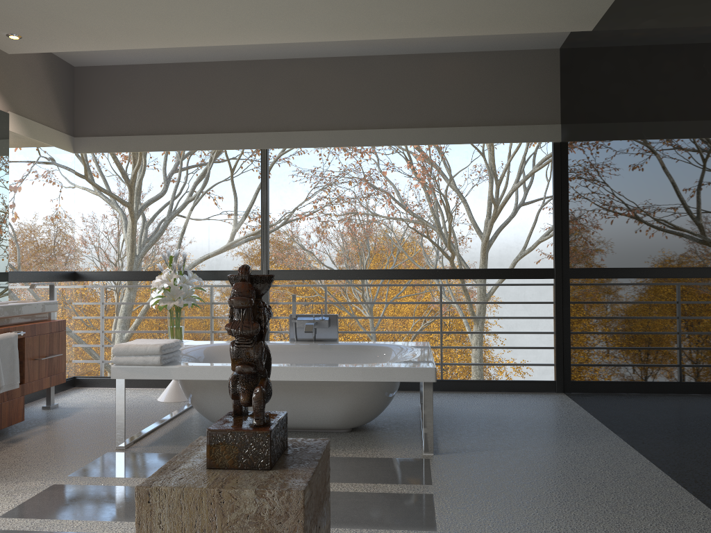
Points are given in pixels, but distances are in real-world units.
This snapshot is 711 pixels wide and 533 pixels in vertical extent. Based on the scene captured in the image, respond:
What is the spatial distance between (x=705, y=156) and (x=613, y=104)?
134cm

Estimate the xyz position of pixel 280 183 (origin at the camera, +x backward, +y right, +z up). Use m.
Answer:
(-7.56, -0.93, 0.94)

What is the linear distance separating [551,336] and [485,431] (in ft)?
11.4

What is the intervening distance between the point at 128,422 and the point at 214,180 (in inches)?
160

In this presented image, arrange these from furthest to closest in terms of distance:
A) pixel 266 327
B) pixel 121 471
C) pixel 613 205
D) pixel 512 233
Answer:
pixel 512 233, pixel 613 205, pixel 121 471, pixel 266 327

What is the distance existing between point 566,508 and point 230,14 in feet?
11.6

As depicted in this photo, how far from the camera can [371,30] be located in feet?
14.4

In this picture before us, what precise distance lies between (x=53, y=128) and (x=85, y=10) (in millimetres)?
1714

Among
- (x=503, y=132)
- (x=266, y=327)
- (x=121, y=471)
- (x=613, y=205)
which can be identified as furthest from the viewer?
(x=503, y=132)

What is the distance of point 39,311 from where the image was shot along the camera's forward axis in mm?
4494

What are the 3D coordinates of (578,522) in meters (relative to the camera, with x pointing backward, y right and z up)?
(-2.59, 0.94, -1.10)

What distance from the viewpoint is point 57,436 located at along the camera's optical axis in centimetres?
402

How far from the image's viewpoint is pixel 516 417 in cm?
445

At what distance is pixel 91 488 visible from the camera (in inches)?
119

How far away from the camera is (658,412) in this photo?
10.8 ft

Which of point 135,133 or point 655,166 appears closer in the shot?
point 655,166

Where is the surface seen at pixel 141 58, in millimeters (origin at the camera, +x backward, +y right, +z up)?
(-5561, -1935, 1823)

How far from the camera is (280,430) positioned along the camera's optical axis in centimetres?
120

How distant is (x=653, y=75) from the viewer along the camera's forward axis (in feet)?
10.9

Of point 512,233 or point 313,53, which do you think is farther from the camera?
point 512,233

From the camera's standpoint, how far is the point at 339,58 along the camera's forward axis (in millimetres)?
5544

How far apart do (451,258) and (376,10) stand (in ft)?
45.7
